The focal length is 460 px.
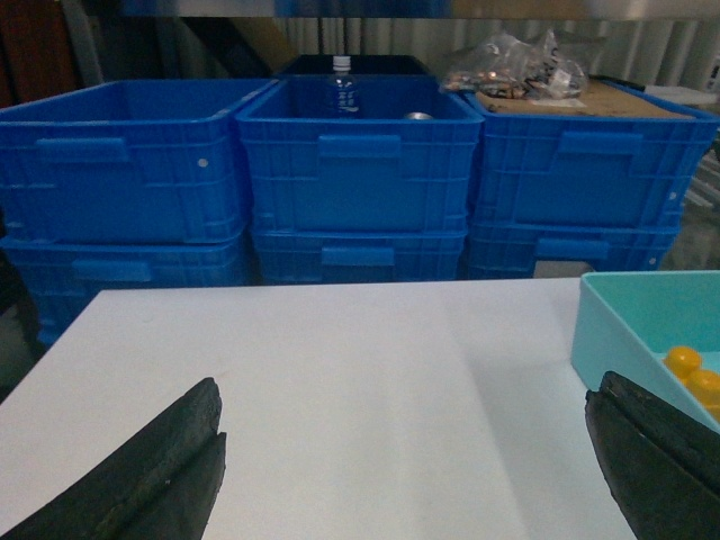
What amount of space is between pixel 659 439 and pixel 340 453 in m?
0.333

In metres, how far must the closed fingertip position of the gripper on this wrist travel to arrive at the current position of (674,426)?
0.049

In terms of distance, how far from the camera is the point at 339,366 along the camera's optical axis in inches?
18.92

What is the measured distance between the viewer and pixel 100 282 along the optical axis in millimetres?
622

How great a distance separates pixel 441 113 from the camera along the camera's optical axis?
80.7 centimetres

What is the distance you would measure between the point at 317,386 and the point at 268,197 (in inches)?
11.28

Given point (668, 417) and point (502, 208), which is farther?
point (502, 208)

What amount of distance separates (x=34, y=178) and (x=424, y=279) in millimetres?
525

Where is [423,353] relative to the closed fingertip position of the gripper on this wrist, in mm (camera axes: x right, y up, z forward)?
(48, -57, 398)

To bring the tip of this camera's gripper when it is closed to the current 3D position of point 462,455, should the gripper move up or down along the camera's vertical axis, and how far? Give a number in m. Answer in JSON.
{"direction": "down", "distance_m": 0.124}

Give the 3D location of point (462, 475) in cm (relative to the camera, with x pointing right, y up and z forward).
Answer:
(7.3, -15.6, 36.4)

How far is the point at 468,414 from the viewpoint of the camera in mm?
421

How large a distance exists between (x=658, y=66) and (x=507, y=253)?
1928 mm

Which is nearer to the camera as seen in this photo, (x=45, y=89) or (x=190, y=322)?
(x=190, y=322)

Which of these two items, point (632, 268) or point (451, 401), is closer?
point (451, 401)

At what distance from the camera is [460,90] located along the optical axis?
77.0 centimetres

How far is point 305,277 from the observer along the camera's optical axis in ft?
2.237

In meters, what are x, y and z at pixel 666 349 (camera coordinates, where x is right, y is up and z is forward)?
(0.317, -0.074, 0.487)

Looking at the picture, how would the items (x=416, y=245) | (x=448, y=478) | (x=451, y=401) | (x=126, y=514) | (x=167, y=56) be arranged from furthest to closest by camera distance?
(x=167, y=56) → (x=416, y=245) → (x=451, y=401) → (x=448, y=478) → (x=126, y=514)

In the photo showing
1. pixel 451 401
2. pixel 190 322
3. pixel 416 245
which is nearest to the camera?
pixel 451 401

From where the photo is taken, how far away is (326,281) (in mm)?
682

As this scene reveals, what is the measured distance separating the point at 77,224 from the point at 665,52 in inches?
94.20

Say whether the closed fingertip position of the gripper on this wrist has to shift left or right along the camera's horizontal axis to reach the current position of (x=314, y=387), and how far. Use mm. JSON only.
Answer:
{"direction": "left", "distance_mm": 65}

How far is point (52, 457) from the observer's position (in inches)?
15.01

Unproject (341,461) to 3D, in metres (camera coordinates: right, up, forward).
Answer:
(-0.025, -0.150, 0.376)

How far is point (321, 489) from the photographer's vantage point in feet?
1.156

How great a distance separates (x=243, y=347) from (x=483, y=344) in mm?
268
